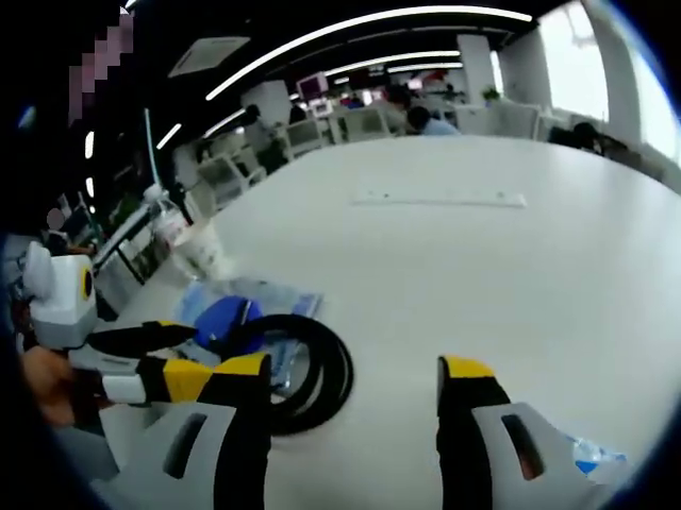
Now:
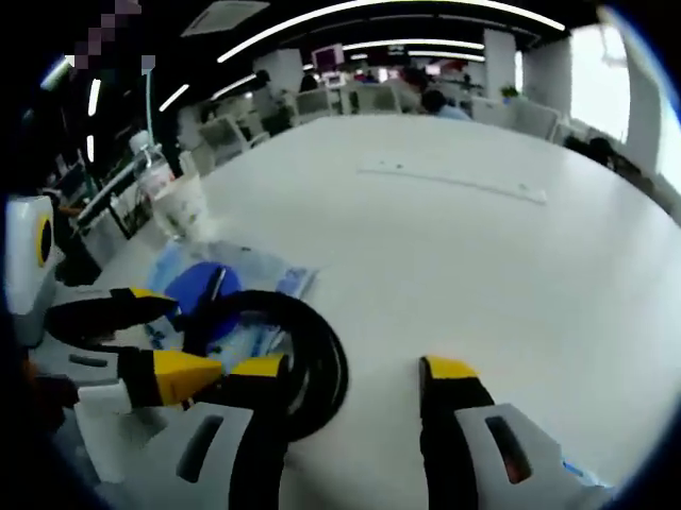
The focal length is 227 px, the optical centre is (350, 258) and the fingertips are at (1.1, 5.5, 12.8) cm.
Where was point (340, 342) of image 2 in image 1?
[346, 348]
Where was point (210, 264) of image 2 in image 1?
[233, 297]
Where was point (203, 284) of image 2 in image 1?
[232, 314]
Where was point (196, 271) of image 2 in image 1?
[221, 305]
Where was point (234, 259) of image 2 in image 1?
[254, 292]
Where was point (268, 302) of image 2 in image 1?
[288, 322]
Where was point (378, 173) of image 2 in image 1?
[370, 204]
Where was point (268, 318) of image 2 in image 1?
[288, 334]
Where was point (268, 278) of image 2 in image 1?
[284, 304]
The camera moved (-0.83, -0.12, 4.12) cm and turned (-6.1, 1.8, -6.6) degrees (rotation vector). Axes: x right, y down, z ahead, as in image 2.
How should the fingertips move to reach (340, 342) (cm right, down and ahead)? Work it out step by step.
Same point in image 1: (346, 348)
Lens distortion: small
Corrected for the turn = (346, 348) rotated by (6.1, -1.8, 6.6) degrees = (331, 320)
Shift in y = 320 - 342 = -22 px
Pixels from centre = 320 - 258 = 62 px
Depth = (focal length * move down - pixels from centre * move ahead) / shift = (227 * (-0.12) - 62 * 4.12) / (-22) = (-27.24 - 255.44) / (-22) = -282.68 / (-22) = 12.8 cm
Right of the camera: about -0.6 cm
Down from the camera: about 5.0 cm
Offset = (right, down, depth) - fingertips = (-0.6, 5.0, 12.8) - (1.1, 5.5, 12.8) = (-1.7, -0.5, 0.0) cm
Between the fingers? yes
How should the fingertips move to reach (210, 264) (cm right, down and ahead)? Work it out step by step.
Same point in image 1: (233, 297)
Lens distortion: too large to triangulate
Depth: about 19.5 cm
Right of the camera: about -14.1 cm
Down from the camera: about 0.5 cm
Offset = (right, down, depth) - fingertips = (-14.1, 0.5, 19.5) - (1.1, 5.5, 12.8) = (-15.2, -5.0, 6.7) cm
Between the fingers? no
